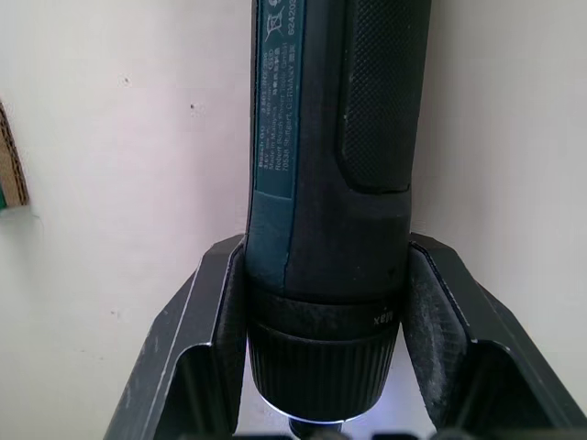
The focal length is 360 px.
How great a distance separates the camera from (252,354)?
8.9cm

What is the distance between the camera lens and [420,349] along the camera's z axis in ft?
0.251

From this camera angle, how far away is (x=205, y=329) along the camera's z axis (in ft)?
0.203

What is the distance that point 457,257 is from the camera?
7.5 cm

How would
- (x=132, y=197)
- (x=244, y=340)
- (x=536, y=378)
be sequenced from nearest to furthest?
1. (x=536, y=378)
2. (x=244, y=340)
3. (x=132, y=197)

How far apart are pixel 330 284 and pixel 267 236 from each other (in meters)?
0.016

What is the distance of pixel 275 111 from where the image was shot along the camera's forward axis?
69 mm

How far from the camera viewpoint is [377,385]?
86 mm

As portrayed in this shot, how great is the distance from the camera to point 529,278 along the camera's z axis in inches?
3.92

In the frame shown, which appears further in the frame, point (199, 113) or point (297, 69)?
point (199, 113)

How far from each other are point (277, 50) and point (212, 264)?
0.045 meters

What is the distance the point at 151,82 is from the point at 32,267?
99 mm

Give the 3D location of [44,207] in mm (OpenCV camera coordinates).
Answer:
(-94, -4, 133)

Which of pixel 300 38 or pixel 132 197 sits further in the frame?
pixel 132 197

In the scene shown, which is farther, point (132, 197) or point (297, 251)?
point (132, 197)

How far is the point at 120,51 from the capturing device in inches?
4.10

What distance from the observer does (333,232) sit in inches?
2.75

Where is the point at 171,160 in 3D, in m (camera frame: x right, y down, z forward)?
(-0.037, -0.017, 0.108)

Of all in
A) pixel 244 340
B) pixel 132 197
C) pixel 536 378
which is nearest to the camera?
pixel 536 378

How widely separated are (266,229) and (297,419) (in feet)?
0.159

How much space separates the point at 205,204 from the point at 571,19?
103 millimetres

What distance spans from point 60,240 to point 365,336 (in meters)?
0.121

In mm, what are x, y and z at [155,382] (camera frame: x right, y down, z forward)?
(-21, 26, 55)
